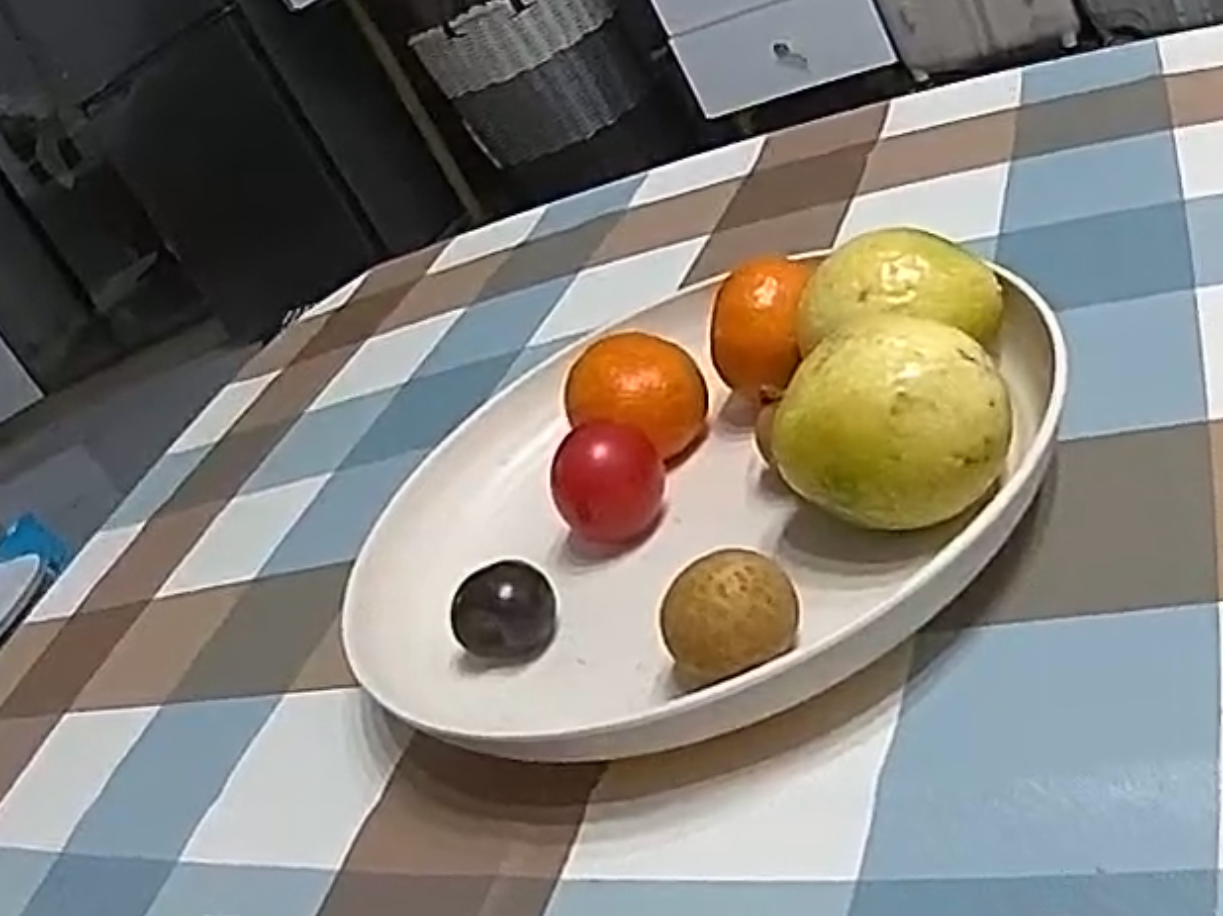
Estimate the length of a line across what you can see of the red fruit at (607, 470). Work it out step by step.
Physical size ≈ 3.6 cm
Endpoints: (607, 422), (607, 545)
Size in the image = 545 − 422 = 123 px
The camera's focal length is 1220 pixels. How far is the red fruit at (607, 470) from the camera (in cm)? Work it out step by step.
Distance from the camera = focal length × physical size ÷ size in the image = 1220 × 3.6 ÷ 123 = 35.7 cm
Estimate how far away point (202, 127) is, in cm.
243.2
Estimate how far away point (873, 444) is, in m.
0.283
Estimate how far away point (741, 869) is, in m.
0.260
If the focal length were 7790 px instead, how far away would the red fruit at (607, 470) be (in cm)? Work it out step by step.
Distance from the camera = focal length × physical size ÷ size in the image = 7790 × 3.6 ÷ 123 = 228.0 cm
